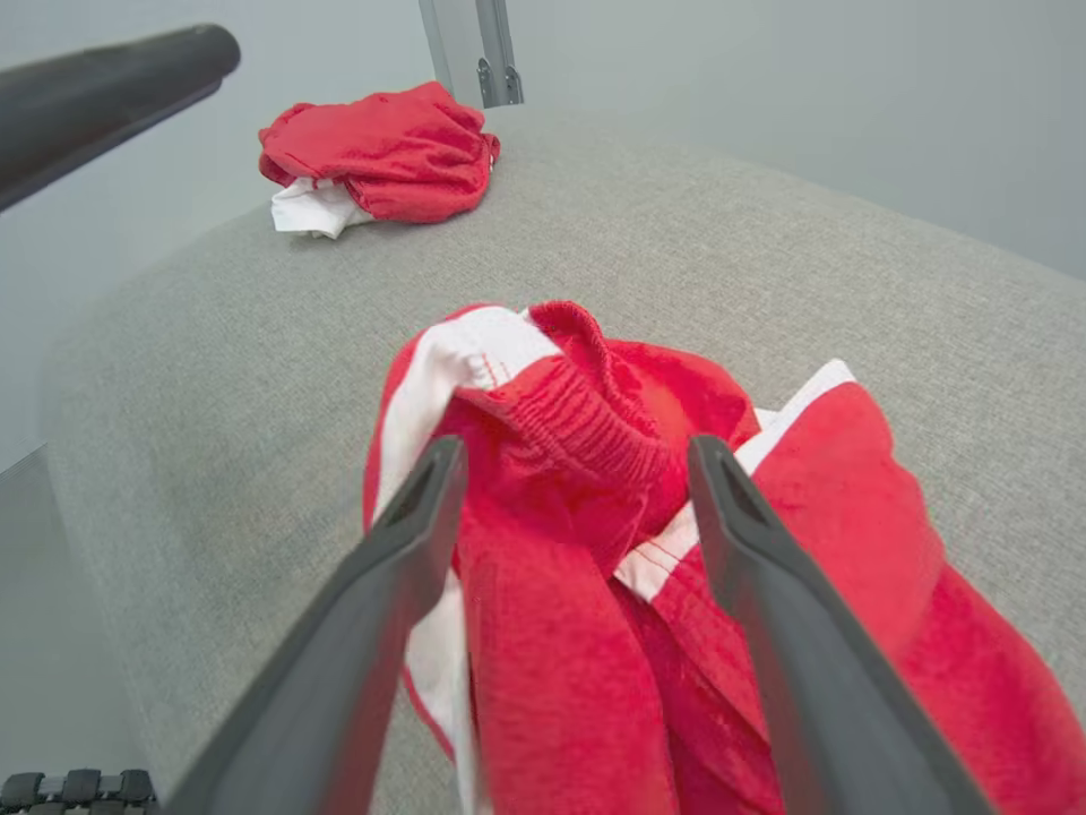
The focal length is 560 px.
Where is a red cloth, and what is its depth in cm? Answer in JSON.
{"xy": [396, 145], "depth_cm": 37.5}
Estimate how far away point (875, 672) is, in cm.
6.2
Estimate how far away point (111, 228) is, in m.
0.687
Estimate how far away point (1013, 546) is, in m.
0.197
